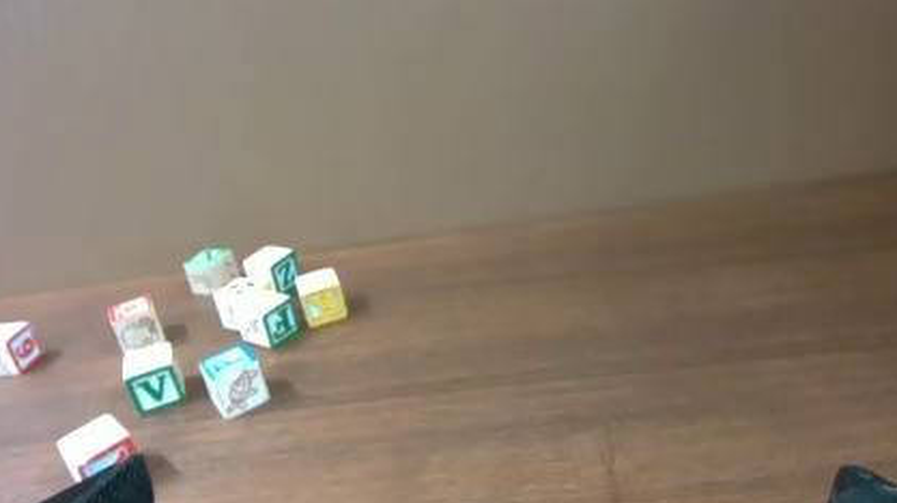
Operator: Suppose a light puff of air blows the red-faced cube @ (95, 448) slightly toward the camera's right. Do the red-faced cube @ (95, 448) and the pale wooden cube @ (233, 375) end up closer together or further apart?
Robot: Closer together.
Operator: What sign is the red-faced cube @ (95, 448)'s horizontal offset from centre if leftward counts as positive, negative or positive?
Robot: Positive.
Operator: Would turning the camera to the right make the green-lettered cube @ (153, 377) drift toward the edge of the frame?
Robot: Yes.
